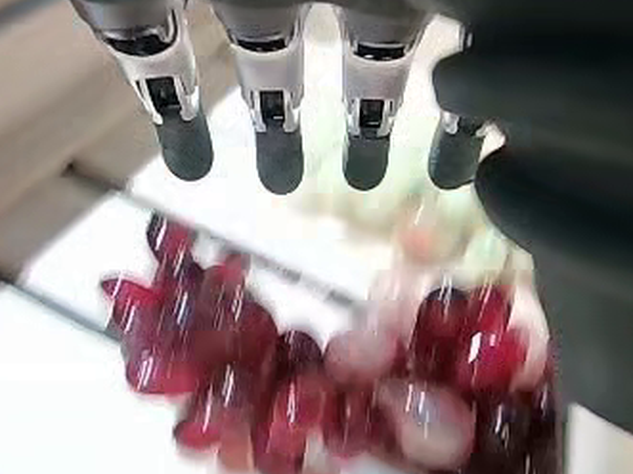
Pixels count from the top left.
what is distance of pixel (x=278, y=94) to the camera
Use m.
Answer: 0.153 m
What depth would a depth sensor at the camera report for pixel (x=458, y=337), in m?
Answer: 0.209 m
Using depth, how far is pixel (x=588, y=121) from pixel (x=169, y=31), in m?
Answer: 0.087 m
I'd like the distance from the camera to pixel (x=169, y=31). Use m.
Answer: 0.119 m
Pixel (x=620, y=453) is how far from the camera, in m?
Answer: 0.073 m
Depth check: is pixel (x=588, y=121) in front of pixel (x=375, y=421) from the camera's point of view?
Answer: yes
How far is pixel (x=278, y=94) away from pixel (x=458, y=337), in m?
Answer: 0.108 m
